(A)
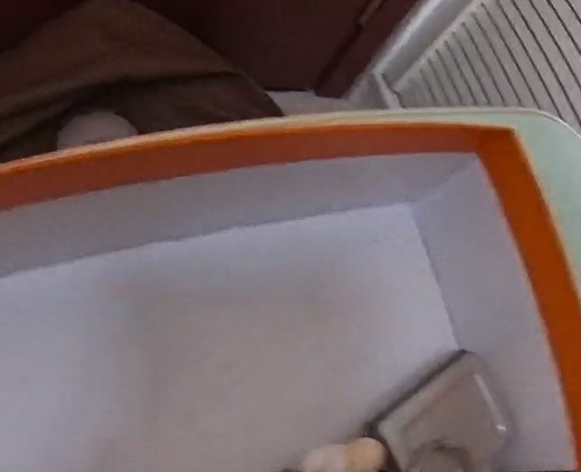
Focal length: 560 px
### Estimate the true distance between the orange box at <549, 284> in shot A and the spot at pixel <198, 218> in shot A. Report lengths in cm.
About 12.4 cm.

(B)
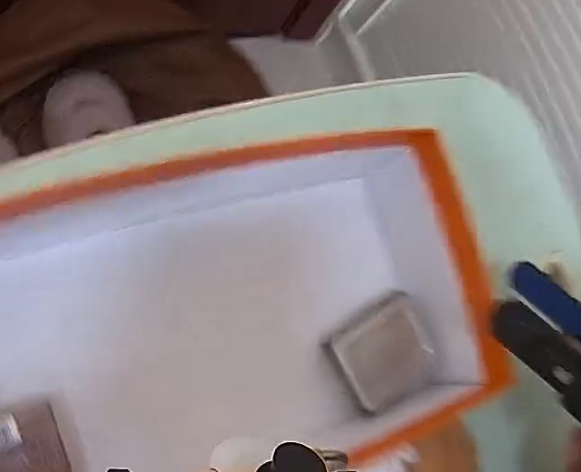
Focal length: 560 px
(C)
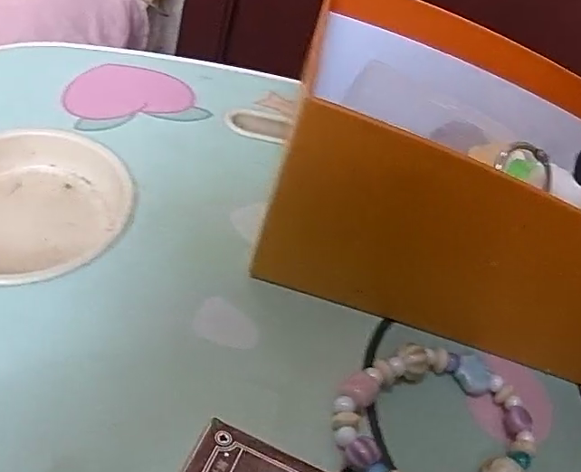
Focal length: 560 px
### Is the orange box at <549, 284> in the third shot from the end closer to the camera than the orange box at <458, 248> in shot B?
Yes.

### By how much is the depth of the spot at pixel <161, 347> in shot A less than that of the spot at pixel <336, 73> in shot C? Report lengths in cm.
8.4 cm.

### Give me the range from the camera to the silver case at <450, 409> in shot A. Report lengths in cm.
About 18.4 cm.

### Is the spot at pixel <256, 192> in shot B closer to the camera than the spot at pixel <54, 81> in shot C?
No.

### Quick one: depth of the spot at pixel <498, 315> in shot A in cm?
About 20.3 cm.

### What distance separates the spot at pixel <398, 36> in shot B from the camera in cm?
About 90.9 cm.

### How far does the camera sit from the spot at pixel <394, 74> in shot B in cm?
About 94.3 cm.

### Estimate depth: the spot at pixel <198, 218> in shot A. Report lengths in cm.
About 17.9 cm.

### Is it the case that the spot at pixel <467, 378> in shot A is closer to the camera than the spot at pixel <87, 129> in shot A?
Yes.

